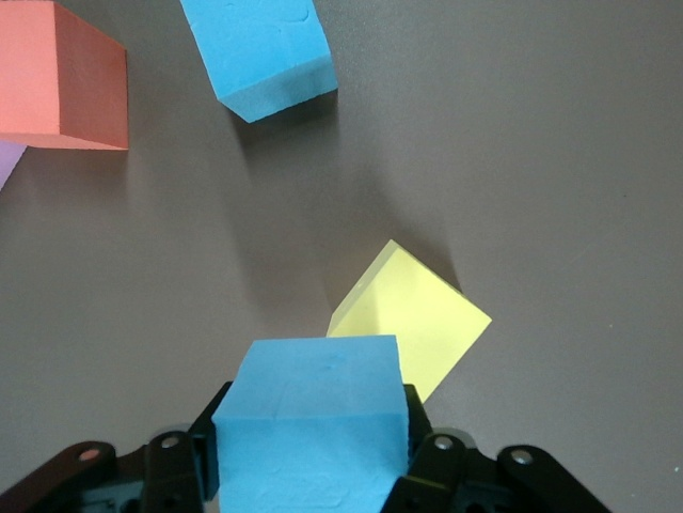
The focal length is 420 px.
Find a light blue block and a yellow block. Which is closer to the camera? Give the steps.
Light blue block: at (312, 417), depth: about 12.0 cm
Yellow block: at (399, 298), depth: about 20.8 cm
Comparison: 12.0 < 20.8
Closer to the camera: light blue block
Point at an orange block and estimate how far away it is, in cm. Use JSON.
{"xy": [62, 70], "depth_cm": 20.3}
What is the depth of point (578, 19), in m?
0.243
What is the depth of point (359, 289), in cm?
23.4
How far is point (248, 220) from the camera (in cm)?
26.5
